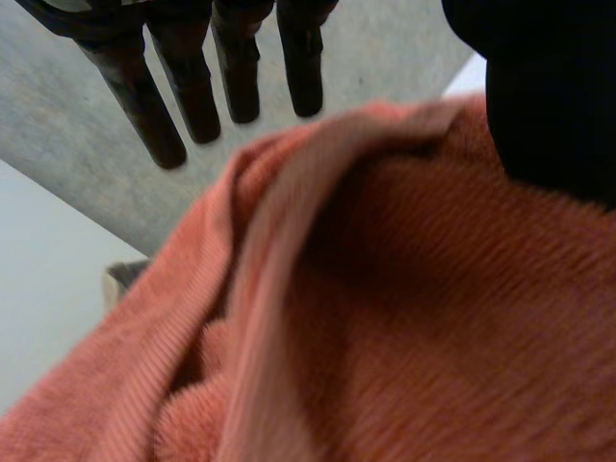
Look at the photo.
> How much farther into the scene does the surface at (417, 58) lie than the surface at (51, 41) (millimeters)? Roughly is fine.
about 81 mm
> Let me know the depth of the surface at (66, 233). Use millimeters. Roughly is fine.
about 427 mm
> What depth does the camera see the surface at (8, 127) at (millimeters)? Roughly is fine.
about 442 mm
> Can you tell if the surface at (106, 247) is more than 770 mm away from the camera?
no
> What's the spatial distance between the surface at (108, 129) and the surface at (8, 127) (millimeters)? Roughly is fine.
about 110 mm
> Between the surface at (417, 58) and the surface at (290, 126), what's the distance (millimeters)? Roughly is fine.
about 199 mm
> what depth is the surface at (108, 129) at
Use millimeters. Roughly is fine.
about 461 mm
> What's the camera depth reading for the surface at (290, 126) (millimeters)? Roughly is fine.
about 501 mm
